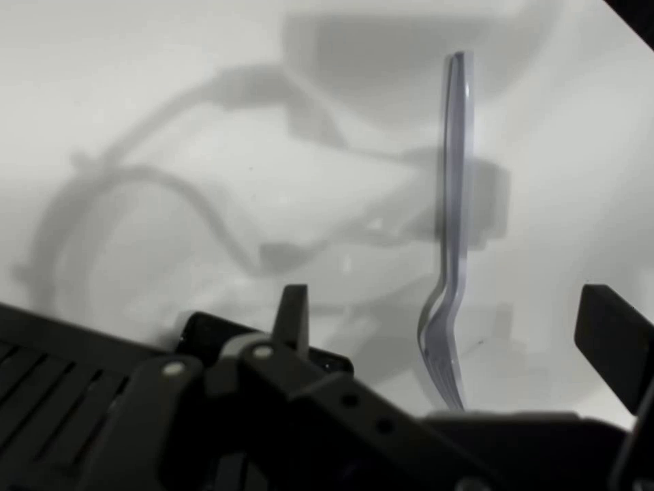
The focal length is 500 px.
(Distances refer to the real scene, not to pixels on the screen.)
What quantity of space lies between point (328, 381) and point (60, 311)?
0.539 feet

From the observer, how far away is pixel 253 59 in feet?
0.616

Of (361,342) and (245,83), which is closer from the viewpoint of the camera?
(245,83)

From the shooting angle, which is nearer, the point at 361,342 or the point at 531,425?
the point at 531,425

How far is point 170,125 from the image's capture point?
0.195 m

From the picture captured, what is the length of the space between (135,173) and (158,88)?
0.113 ft

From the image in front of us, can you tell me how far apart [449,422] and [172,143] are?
15.1 cm

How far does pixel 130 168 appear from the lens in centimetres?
19.9

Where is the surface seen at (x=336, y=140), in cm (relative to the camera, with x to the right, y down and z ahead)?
(0.4, -4.2, 19.9)

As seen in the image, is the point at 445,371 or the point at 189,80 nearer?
the point at 189,80

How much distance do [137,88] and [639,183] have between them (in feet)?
0.685

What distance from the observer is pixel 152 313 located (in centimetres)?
21.9

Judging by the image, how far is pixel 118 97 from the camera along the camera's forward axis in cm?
19.1

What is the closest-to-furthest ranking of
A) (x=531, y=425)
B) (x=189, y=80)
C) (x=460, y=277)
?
(x=531, y=425) < (x=189, y=80) < (x=460, y=277)

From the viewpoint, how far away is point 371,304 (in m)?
0.223

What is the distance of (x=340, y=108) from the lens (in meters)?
0.195

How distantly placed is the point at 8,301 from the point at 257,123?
5.07 inches

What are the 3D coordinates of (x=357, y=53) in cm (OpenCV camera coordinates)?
(1.2, -7.2, 18.9)

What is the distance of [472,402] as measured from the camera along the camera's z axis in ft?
0.795

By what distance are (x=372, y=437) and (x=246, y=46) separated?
153mm

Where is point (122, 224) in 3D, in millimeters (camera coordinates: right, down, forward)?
(-82, -9, 206)

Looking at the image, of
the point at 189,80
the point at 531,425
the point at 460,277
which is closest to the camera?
the point at 531,425

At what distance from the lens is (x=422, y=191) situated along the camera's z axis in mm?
207
